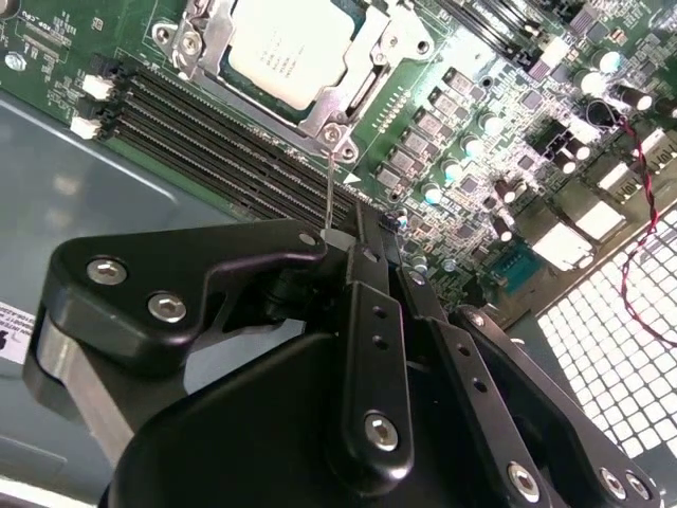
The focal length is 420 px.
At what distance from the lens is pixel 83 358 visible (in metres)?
0.067

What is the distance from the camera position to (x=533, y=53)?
0.533 feet

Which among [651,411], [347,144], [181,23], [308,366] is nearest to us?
[308,366]

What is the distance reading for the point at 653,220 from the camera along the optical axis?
15.2 cm

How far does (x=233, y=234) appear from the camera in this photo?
0.097m

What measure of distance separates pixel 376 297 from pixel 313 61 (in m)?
0.118

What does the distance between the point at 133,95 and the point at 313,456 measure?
0.182 m

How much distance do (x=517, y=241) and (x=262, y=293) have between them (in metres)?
0.163

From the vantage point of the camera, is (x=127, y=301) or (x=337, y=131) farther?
(x=337, y=131)

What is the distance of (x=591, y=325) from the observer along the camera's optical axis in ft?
0.577

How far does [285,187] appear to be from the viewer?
0.210 meters

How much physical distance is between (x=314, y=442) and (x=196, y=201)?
0.174 m

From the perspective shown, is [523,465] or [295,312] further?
[295,312]

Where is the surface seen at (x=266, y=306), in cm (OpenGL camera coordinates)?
(-1.8, -1.4, -10.5)

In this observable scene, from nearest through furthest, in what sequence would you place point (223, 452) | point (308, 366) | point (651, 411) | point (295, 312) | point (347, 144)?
point (223, 452), point (308, 366), point (295, 312), point (651, 411), point (347, 144)

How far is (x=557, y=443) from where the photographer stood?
8.7 centimetres

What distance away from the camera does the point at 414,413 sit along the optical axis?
0.260 feet

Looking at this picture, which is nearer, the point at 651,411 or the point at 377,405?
the point at 377,405

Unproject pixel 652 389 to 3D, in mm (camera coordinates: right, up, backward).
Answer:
(109, -48, -143)

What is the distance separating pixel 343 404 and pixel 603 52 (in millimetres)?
183

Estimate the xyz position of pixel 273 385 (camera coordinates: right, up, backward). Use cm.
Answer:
(-1.1, -2.3, -7.2)

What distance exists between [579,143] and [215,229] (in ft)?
0.550

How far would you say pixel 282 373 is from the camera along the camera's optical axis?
7.5 cm
